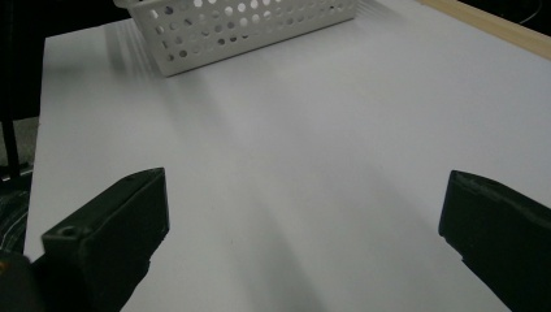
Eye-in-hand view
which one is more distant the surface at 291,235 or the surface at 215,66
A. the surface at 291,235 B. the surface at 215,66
B
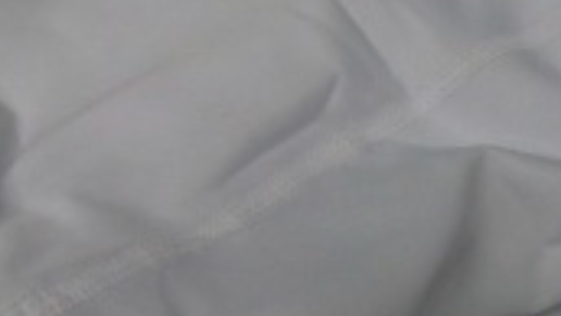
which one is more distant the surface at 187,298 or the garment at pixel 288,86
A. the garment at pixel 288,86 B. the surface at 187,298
A
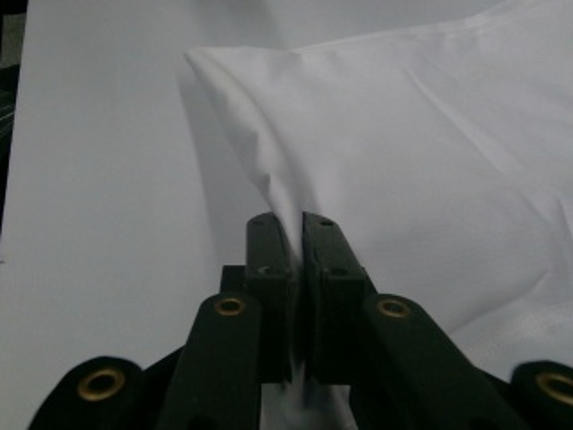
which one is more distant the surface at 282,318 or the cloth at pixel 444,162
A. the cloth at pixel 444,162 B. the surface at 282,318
A
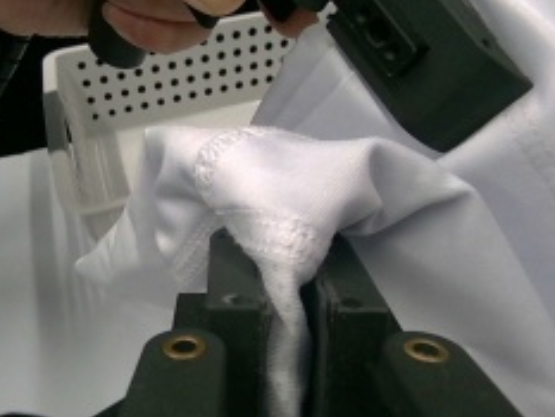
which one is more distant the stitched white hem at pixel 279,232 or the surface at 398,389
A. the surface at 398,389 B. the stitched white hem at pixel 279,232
B
